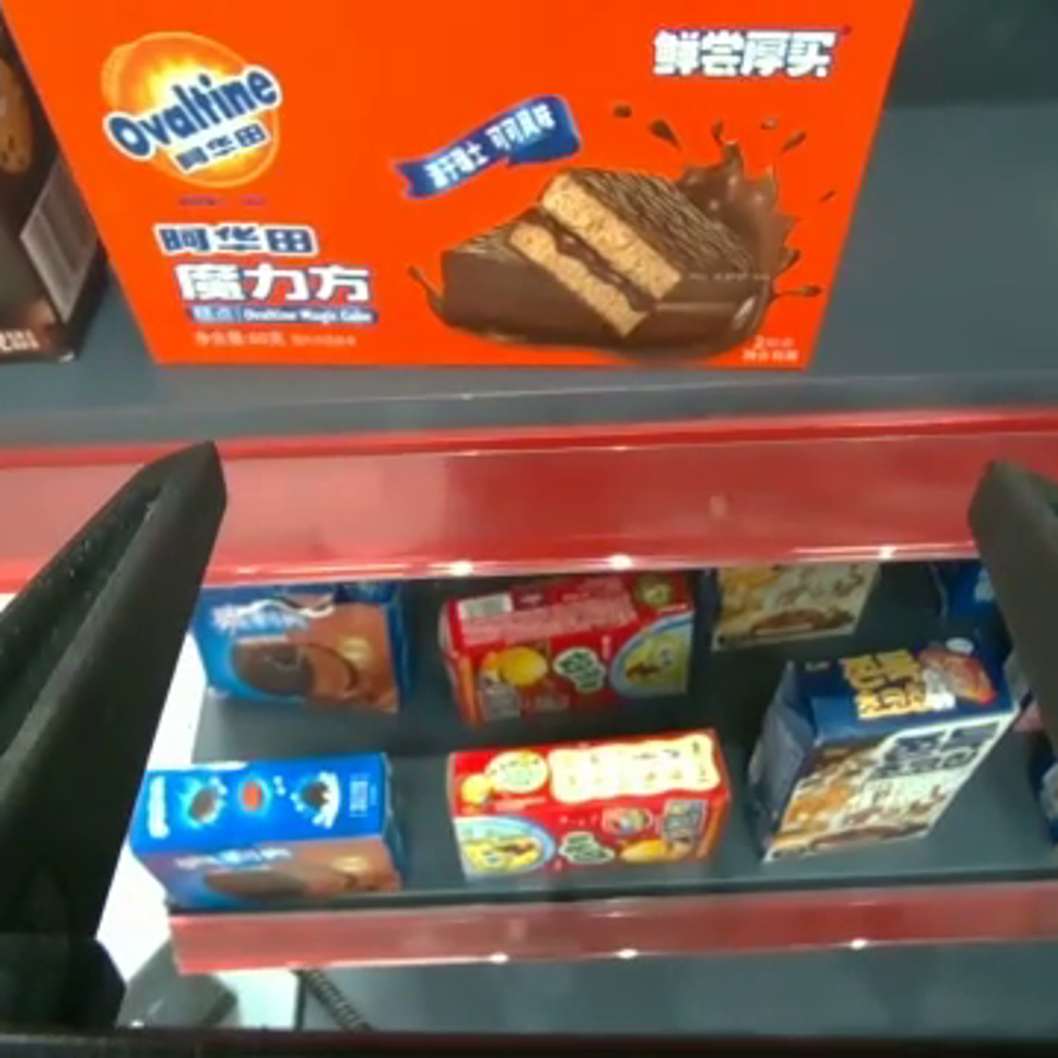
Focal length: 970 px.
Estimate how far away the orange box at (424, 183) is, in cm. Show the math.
Real span ≈ 15.5 cm
Edge pixels: (80, 183), (859, 183)
Span in pixels = 859 - 80 = 779 px
Distance from the camera = focal length * real span / span in pixels = 970 * 15.5 / 779 = 19.3 cm
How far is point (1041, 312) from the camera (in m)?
0.24
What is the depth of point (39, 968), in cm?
6.9
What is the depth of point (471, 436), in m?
0.22
